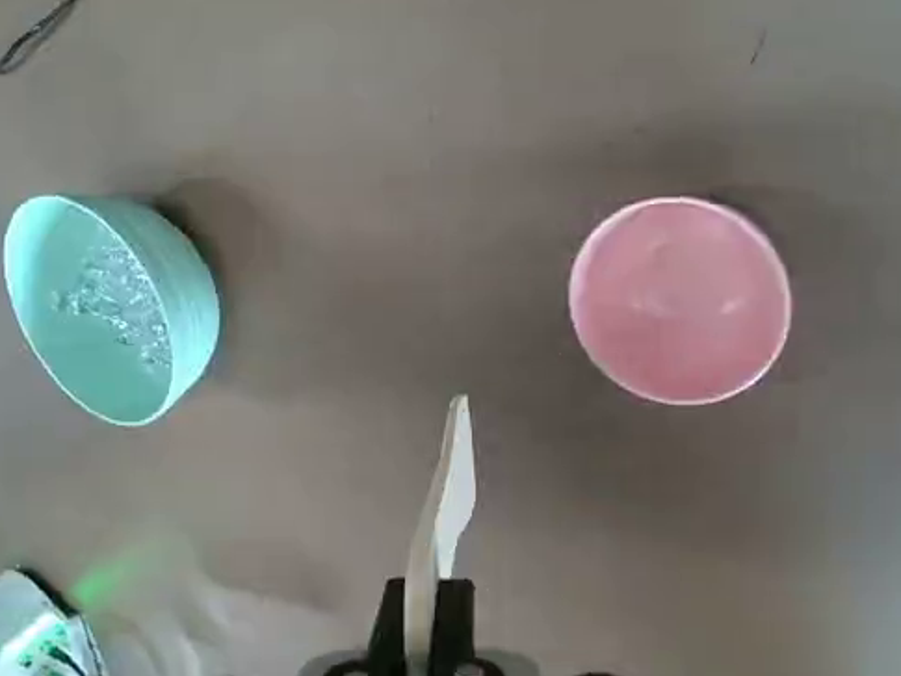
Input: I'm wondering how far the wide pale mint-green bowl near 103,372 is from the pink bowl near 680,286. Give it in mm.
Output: 511 millimetres
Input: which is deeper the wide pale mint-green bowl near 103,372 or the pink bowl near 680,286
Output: the wide pale mint-green bowl
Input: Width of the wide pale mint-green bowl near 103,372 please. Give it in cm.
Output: 19.5 centimetres
